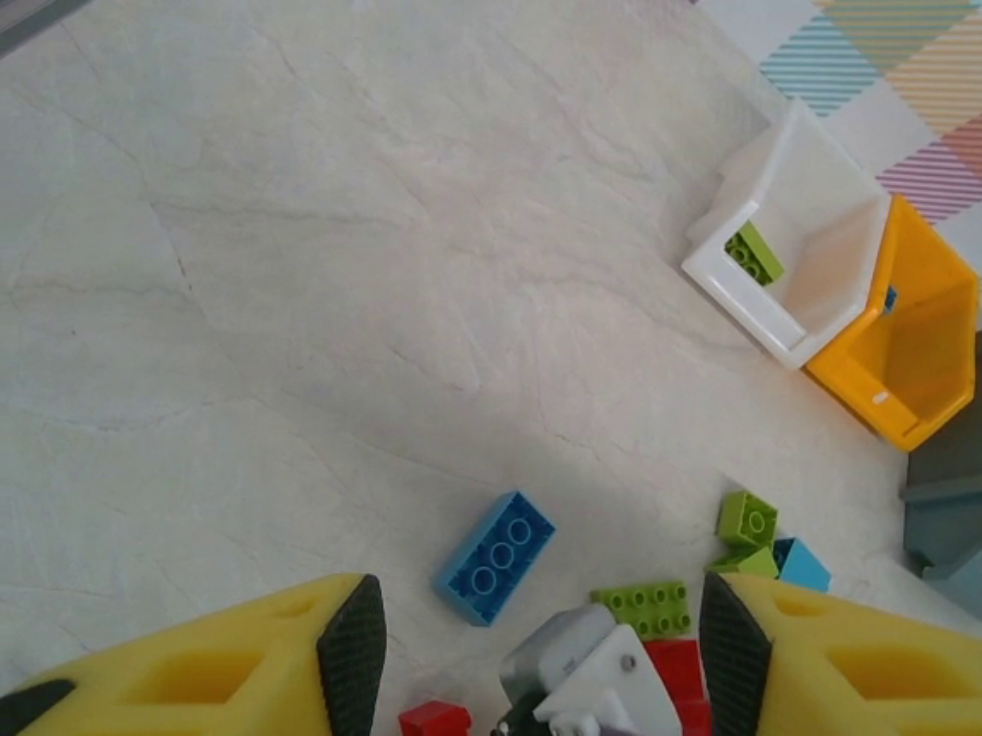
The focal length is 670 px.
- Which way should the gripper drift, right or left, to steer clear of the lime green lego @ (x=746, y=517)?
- Left.
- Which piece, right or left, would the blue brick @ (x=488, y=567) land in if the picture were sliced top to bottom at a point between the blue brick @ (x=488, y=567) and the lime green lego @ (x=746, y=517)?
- Left.
